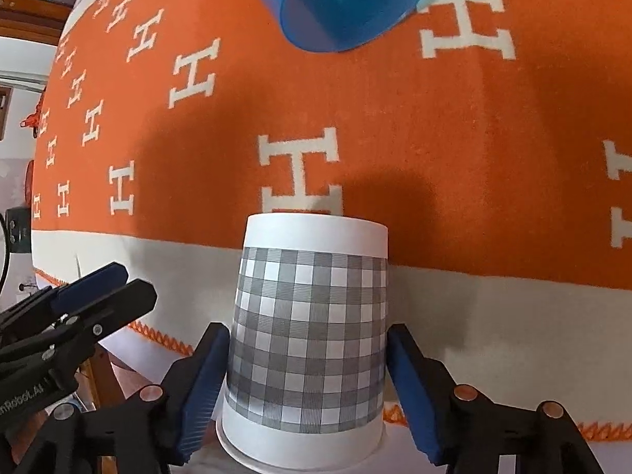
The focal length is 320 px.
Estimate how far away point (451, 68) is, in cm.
11.1
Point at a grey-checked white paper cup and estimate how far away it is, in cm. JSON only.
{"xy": [307, 339], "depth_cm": 8.9}
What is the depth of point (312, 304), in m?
0.09
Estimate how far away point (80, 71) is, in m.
0.30
